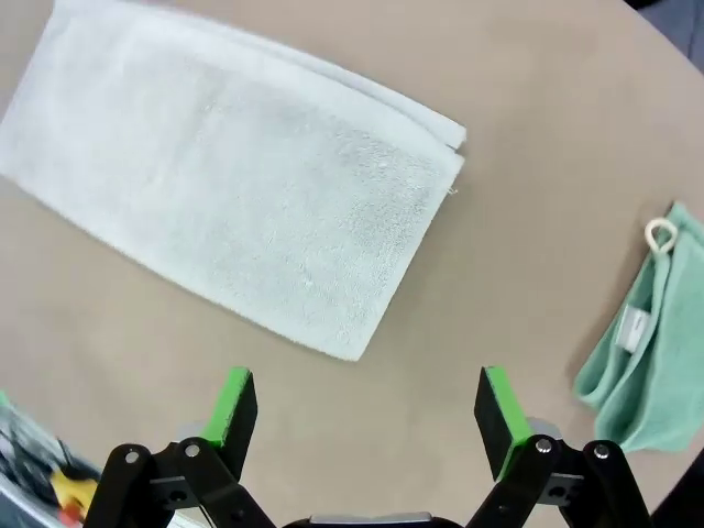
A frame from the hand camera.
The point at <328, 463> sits 30.2 centimeters from the camera.
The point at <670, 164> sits 23.4 centimeters from the camera.
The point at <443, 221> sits 25.4 centimeters from the camera.
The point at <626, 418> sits 24.6 centimeters from the camera.
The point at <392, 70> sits 23.2 centimeters from the camera.
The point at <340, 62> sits 23.2 centimeters from the camera.
